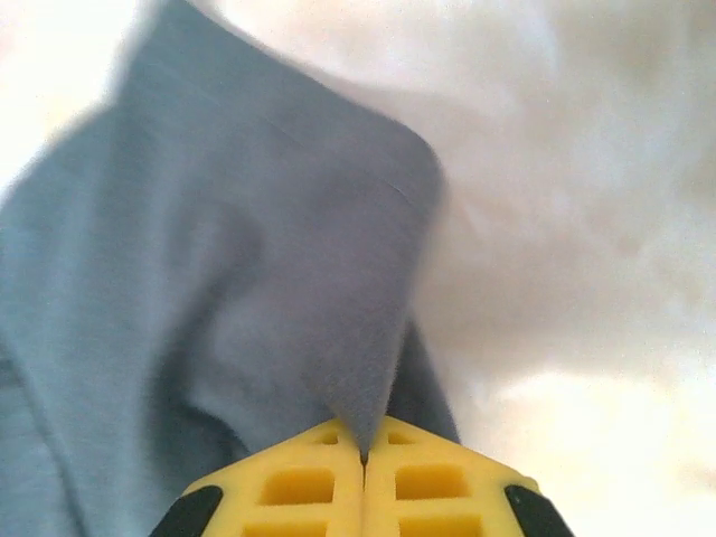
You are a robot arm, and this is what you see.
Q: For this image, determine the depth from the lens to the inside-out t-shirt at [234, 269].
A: Approx. 13.4 cm
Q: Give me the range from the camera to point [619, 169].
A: Approx. 13.0 cm
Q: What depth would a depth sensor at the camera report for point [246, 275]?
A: Approx. 13.4 cm
